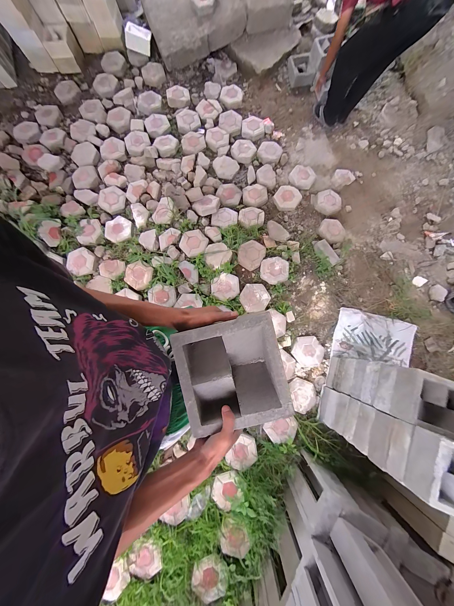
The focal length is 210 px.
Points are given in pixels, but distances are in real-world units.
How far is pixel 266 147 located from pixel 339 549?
250.7 cm

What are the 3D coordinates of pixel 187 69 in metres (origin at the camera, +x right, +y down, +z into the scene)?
(-0.358, -2.108, 1.903)

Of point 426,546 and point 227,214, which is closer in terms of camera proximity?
point 426,546

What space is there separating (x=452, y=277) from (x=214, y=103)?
231.4cm

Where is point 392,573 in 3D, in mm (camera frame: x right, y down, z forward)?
(607, 992, 774)

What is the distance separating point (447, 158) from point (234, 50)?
2.036 meters

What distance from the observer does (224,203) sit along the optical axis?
1677 millimetres

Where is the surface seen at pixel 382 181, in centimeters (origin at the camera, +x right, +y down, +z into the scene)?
(131.6, -102.8, 177.8)

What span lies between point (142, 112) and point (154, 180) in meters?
0.685

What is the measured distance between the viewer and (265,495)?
3.820ft

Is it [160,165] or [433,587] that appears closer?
[433,587]

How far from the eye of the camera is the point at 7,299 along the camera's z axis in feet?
0.628

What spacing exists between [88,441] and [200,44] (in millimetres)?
2815

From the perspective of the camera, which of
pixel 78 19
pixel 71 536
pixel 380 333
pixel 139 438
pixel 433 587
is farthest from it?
pixel 78 19

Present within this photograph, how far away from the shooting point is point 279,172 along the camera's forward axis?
173.8 cm

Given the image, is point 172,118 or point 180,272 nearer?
point 180,272

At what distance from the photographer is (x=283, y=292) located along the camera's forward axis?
1.497 meters

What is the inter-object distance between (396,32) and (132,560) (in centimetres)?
335.8

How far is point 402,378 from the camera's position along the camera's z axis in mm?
824

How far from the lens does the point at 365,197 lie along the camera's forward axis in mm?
1761

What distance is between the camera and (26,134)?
1.644 metres

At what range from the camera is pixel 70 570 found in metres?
0.169

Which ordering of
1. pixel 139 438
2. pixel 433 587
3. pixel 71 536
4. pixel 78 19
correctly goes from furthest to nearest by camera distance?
pixel 78 19
pixel 433 587
pixel 139 438
pixel 71 536
